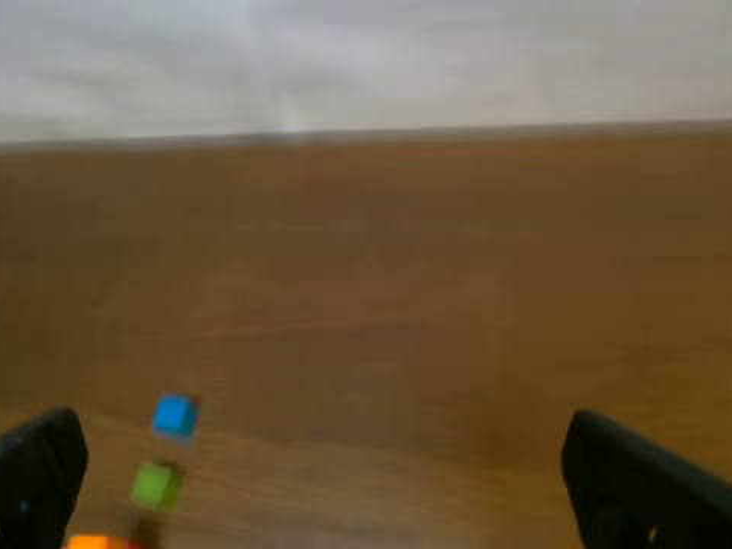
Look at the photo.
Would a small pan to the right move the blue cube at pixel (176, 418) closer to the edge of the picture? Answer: yes
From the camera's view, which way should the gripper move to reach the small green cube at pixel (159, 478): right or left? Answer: left
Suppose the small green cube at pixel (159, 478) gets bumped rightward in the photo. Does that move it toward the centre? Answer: yes
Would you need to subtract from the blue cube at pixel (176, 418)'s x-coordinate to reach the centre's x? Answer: no
